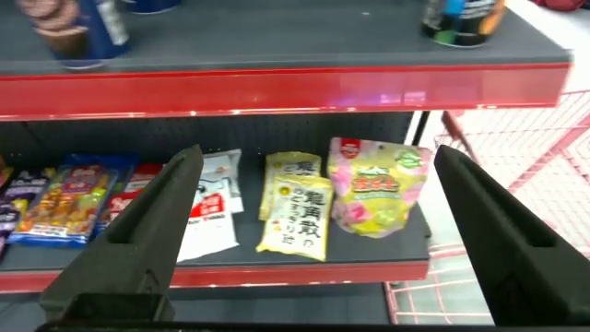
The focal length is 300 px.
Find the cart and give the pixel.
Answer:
[516,147]

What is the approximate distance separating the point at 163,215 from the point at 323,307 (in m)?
0.92

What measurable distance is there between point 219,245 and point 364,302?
536 millimetres

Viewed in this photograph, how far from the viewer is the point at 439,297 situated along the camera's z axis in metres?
1.00

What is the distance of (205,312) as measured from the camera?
0.90 metres

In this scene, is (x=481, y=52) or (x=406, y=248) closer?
(x=481, y=52)

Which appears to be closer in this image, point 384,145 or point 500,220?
point 500,220

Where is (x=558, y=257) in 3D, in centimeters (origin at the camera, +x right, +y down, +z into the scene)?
(6.1, 2.1, 7.1)

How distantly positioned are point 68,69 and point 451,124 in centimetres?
55.8

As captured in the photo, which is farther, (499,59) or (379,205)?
(379,205)

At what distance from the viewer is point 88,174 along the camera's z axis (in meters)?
0.70

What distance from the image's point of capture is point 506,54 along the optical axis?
268 millimetres

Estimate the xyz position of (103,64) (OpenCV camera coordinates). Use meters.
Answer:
(-0.169, -0.093, 0.270)

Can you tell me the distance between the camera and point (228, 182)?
2.165 ft

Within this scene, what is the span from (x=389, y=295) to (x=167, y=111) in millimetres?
858

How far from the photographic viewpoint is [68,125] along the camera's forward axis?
70.6 cm

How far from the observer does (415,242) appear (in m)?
0.61

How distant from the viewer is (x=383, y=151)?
0.52m
